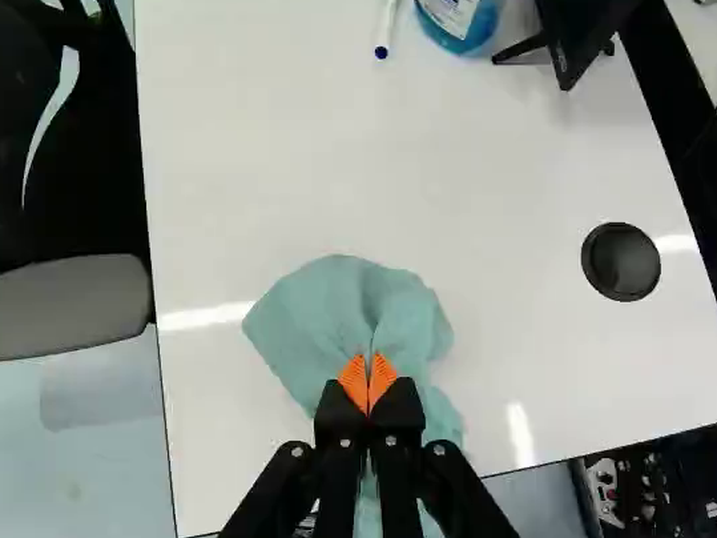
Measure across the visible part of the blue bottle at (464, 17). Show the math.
Real size ≈ 8.9 cm
Edges: (419, 17), (498, 17)
Size in pixels = 498 − 419 = 79 px
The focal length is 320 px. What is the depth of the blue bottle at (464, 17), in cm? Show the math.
Depth = focal length × real size / size in pixels = 320 × 8.9 / 79 = 36.1 cm
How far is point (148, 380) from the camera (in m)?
1.09
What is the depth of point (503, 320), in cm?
33.6
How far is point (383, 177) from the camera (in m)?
0.36
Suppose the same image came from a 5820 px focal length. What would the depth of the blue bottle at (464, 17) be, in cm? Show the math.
Depth = focal length × real size / size in pixels = 5820 × 8.9 / 79 = 655.7 cm
